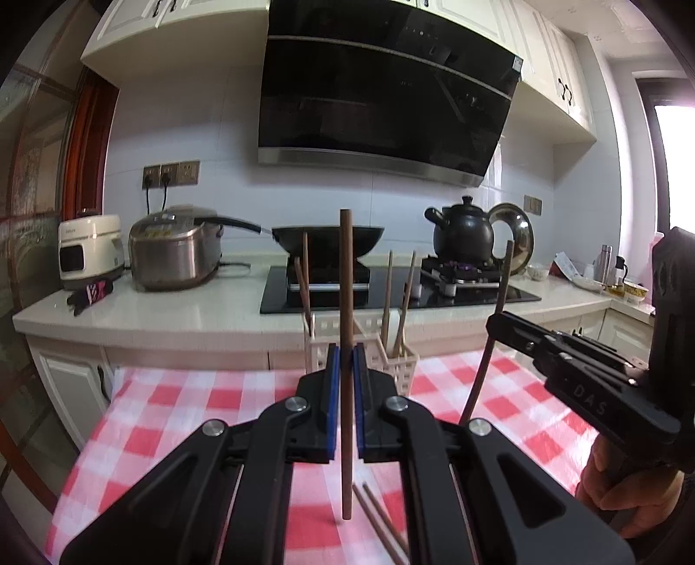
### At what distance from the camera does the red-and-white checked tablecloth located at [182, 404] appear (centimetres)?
Close to 34 cm.

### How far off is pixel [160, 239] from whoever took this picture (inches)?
The camera is 21 in from pixel [160, 239].

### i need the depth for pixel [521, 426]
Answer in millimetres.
Its depth is about 312 mm.

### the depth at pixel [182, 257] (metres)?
It's 0.57 m away.

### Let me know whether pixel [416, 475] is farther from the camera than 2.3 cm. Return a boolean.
True

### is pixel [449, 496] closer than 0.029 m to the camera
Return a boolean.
False

